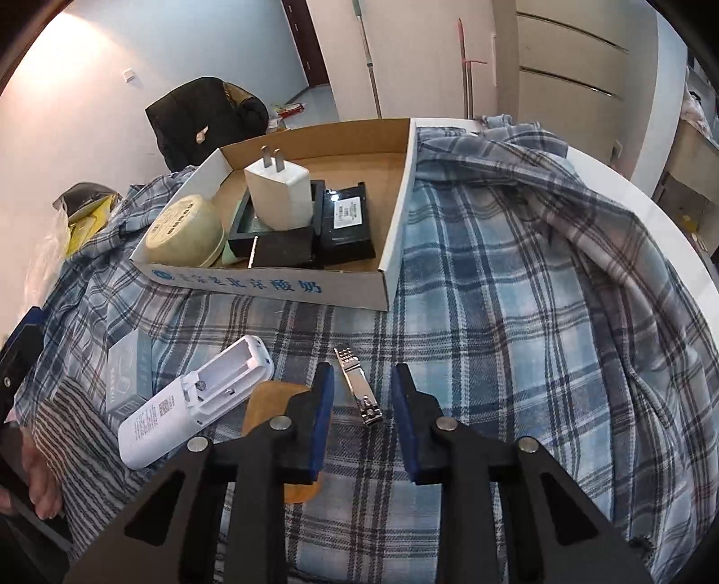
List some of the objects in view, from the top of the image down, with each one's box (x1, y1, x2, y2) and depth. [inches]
black jacket: [146, 77, 269, 172]; 40.2 in
open cardboard box: [130, 119, 416, 311]; 10.0 in
white power adapter: [244, 146, 314, 230]; 6.3 in
black battery: [318, 182, 375, 265]; 7.0 in
white plastic device: [118, 335, 274, 470]; 5.4 in
orange plastic object: [241, 381, 321, 504]; 4.9 in

